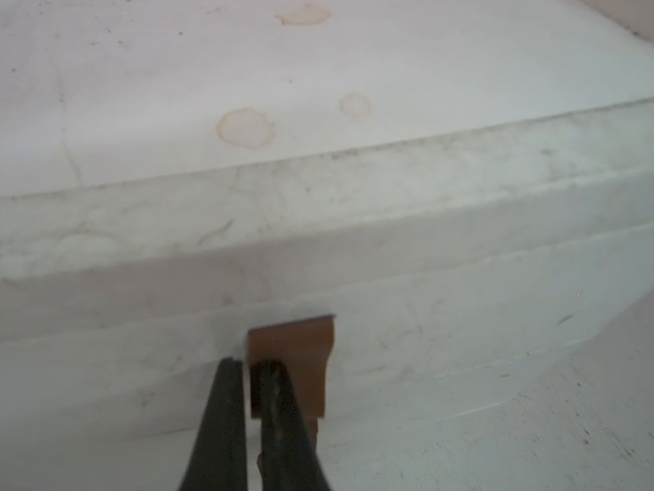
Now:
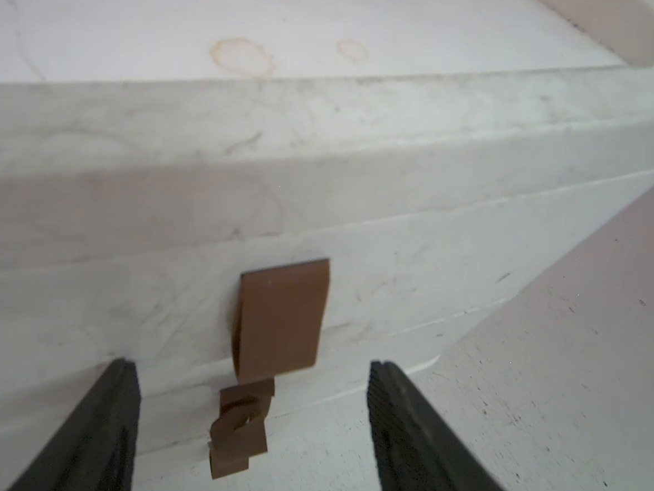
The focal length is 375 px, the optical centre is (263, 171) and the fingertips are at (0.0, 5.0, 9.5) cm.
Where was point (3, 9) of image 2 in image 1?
[55, 107]
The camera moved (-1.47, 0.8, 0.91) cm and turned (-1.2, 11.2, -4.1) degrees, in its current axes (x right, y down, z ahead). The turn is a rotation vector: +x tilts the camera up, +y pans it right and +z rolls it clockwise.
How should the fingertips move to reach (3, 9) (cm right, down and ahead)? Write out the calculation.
Match in image 1: (55, 107)
Lens distortion: small, but non-square pixels can throw off triangulation
Depth by eye ≈ 8.4 cm
Right of the camera ≈ -5.9 cm
Down from the camera ≈ -3.4 cm
Offset = (right, down, depth) - fingertips = (-5.9, -3.4, 8.4) - (0.0, 5.0, 9.5) = (-5.9, -8.4, -1.1) cm
Between the fingers? no
